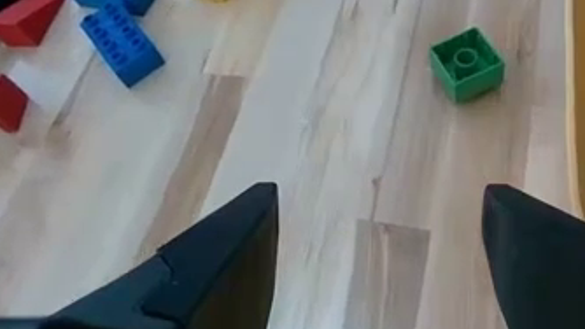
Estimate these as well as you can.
Measure the straight-line distance from point <242, 238> to point <67, 207>. Answer in centimetres. Return JSON. Answer: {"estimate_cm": 30.2}
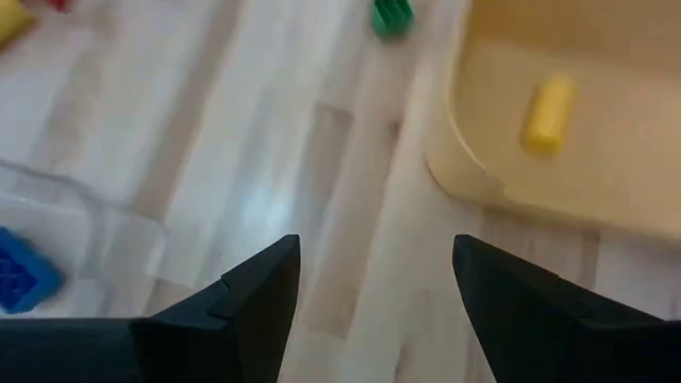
Measure the straight-line distance from point <312, 281> to point <63, 55>. Answer in centimetres. Return JSON. Answer: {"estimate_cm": 29.9}
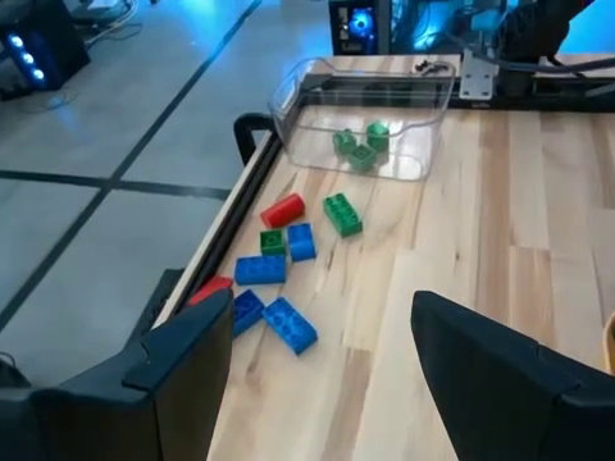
Measure the straight-line distance from point <140, 42> to point <429, 428>. Answer in centimetres. Return JSON. Answer: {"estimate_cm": 384.3}
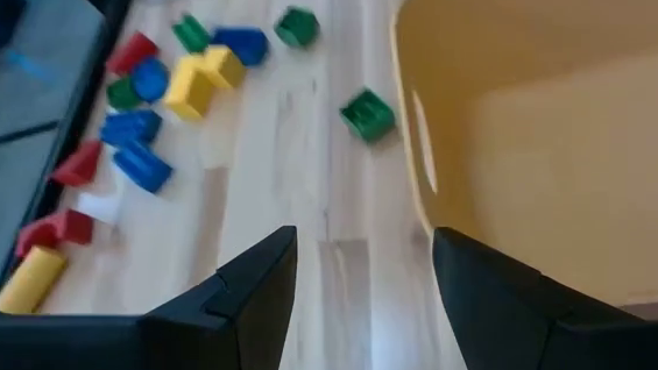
Measure the straight-line distance from point <48, 94> to point <301, 325>. Answer in centimetres. Return JSON. Answer: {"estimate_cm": 269.0}
